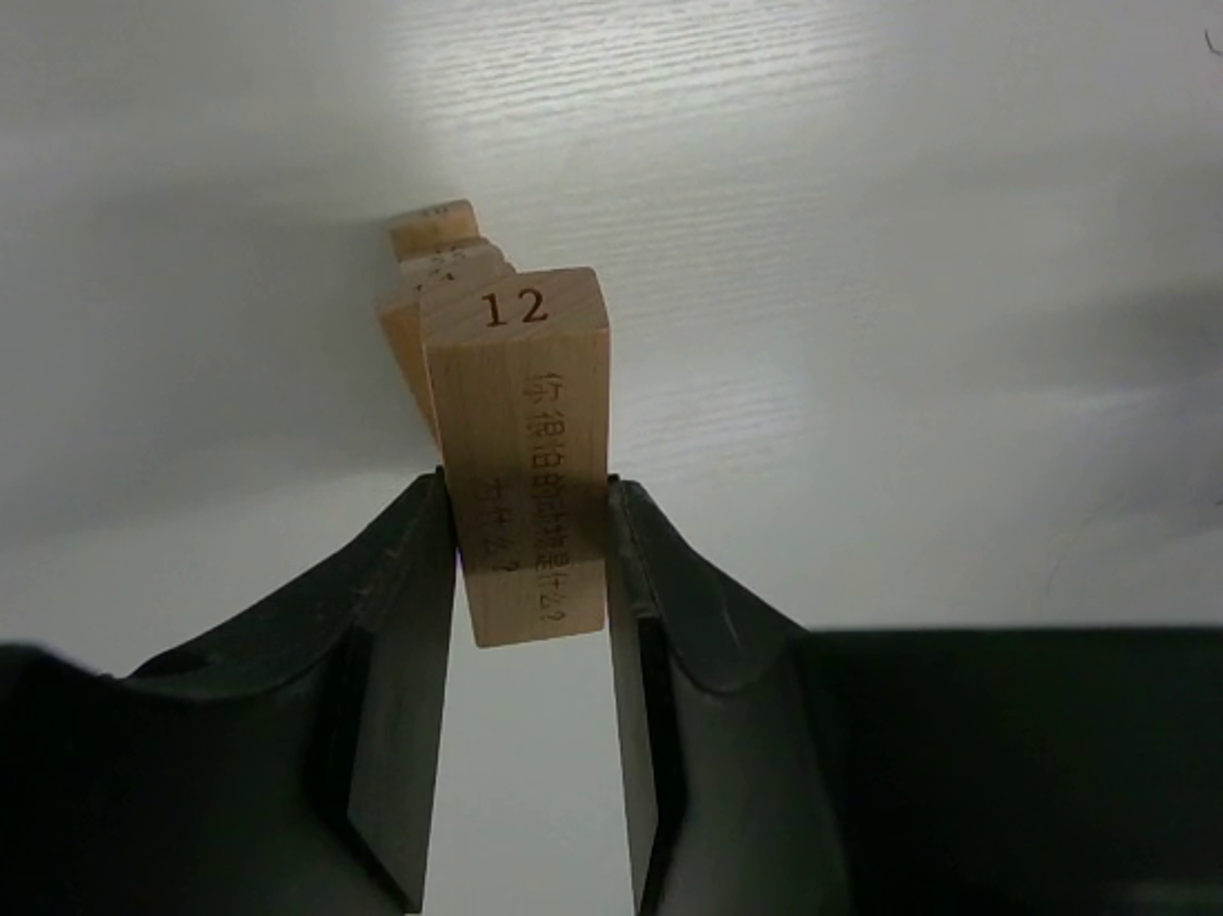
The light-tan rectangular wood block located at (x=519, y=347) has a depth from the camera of 12cm.
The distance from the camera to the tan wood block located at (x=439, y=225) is 25cm.
